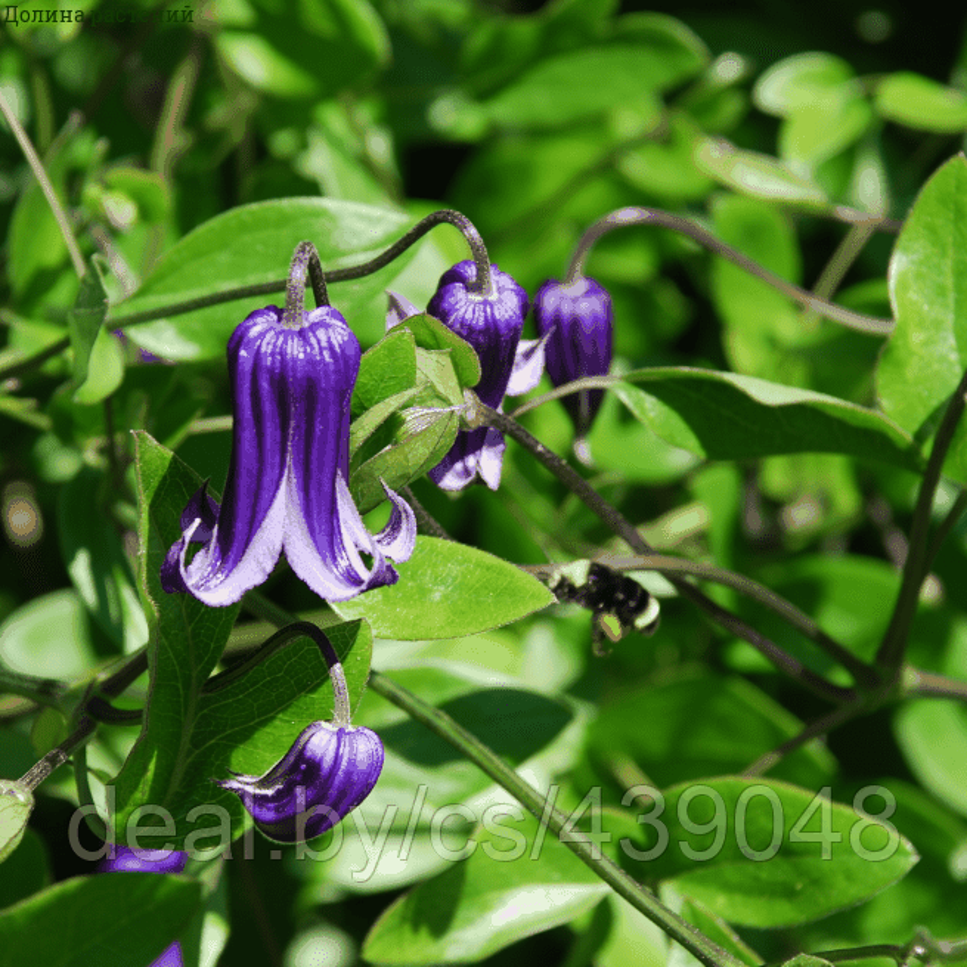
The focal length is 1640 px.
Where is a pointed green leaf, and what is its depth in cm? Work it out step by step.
Pixel: (259, 263)
Edges: (114, 319), (406, 216)
Apparent size = √((406 − 114)² + (319 − 216)²) = 310 px
Physical size ≈ 4.6 cm
Distance = focal length × physical size ÷ apparent size = 1640 × 4.6 ÷ 310 = 24.3 cm
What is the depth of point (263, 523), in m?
0.191
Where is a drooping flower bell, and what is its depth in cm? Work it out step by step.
Pixel: (288, 468)
Edges: (259, 583), (306, 244)
Apparent size = √((306 − 259)² + (583 − 244)²) = 342 px
Physical size ≈ 4.0 cm
Distance = focal length × physical size ÷ apparent size = 1640 × 4.0 ÷ 342 = 19.2 cm
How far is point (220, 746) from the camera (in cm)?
20.0
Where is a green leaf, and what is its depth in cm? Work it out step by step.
Pixel: (170, 639)
Edges: (173, 453), (179, 831)
Apparent size = √((179 − 173)² + (831 − 453)²) = 378 px
Physical size ≈ 4.5 cm
Distance = focal length × physical size ÷ apparent size = 1640 × 4.5 ÷ 378 = 19.5 cm
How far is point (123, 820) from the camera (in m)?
0.198
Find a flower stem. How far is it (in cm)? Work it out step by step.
Pixel: (332, 275)
Edges: (111, 324), (479, 235)
Apparent size = √((479 − 111)² + (324 − 235)²) = 379 px
Physical size ≈ 4.9 cm
Distance = focal length × physical size ÷ apparent size = 1640 × 4.9 ÷ 379 = 21.2 cm
